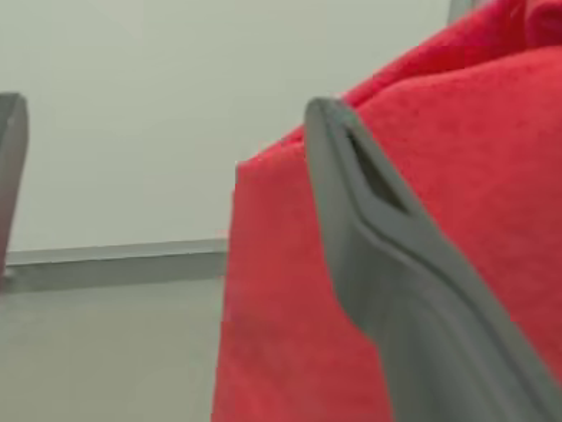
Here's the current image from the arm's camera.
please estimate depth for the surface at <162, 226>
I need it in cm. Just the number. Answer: 95.0
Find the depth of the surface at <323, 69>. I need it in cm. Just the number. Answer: 90.6
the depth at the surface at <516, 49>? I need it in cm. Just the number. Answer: 18.9
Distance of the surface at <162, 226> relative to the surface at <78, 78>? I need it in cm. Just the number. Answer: 24.3
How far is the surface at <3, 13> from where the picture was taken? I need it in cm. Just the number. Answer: 73.1
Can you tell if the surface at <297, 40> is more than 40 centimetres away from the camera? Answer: yes
